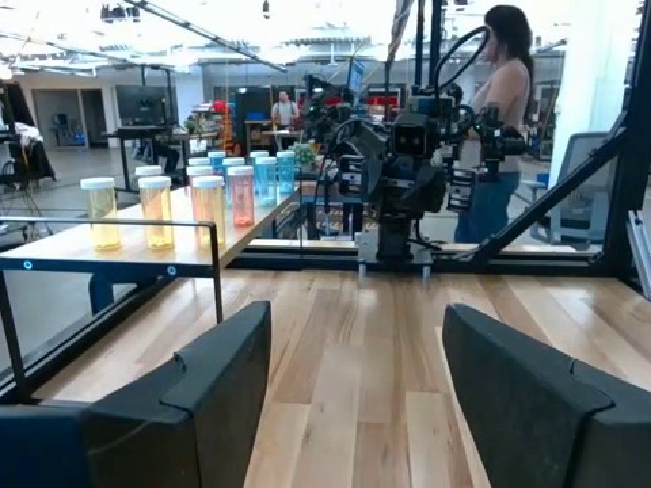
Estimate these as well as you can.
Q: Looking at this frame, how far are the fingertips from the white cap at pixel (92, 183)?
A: The straight-line distance between the gripper tips and the white cap at pixel (92, 183) is 34.1 centimeters.
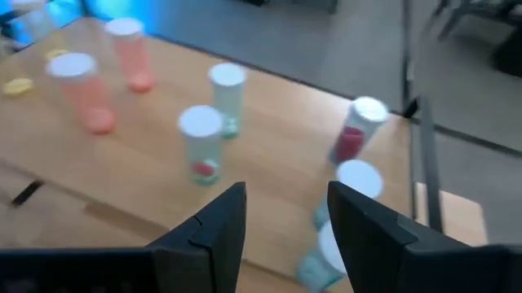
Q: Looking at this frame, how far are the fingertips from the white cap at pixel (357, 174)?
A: The straight-line distance between the gripper tips and the white cap at pixel (357, 174) is 6.1 centimeters.
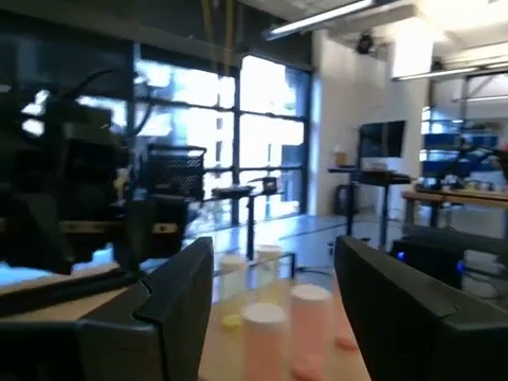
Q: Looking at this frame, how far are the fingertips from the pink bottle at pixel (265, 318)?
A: The straight-line distance between the gripper tips and the pink bottle at pixel (265, 318) is 10.8 centimeters.
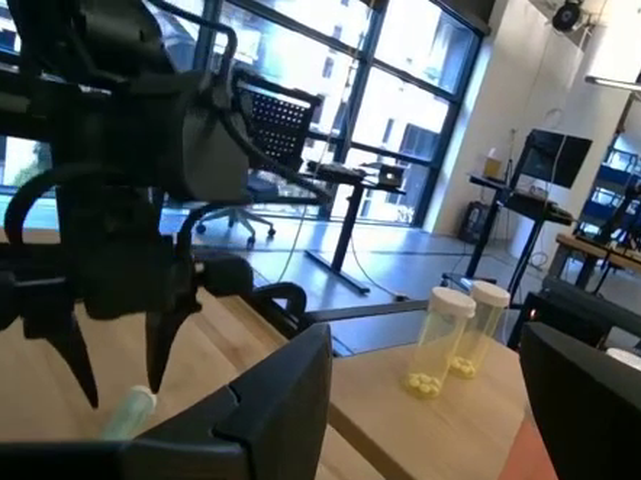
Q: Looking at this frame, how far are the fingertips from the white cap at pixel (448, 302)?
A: The straight-line distance between the gripper tips and the white cap at pixel (448, 302) is 15.4 centimeters.
